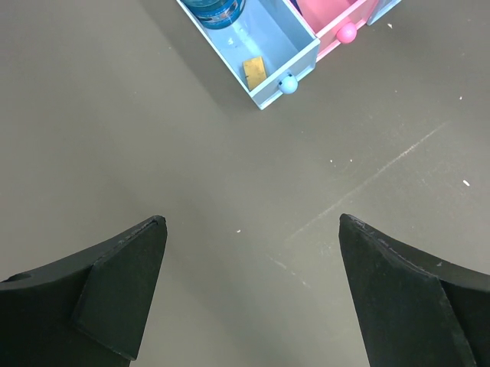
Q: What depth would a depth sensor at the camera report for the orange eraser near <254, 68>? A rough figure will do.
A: Somewhere near 319mm.
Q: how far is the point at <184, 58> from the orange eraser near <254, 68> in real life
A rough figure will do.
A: Looks like 85mm.
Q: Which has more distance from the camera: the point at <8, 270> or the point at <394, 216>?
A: The point at <8, 270> lies farther out.
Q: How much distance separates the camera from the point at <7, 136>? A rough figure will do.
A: The depth is 370mm.
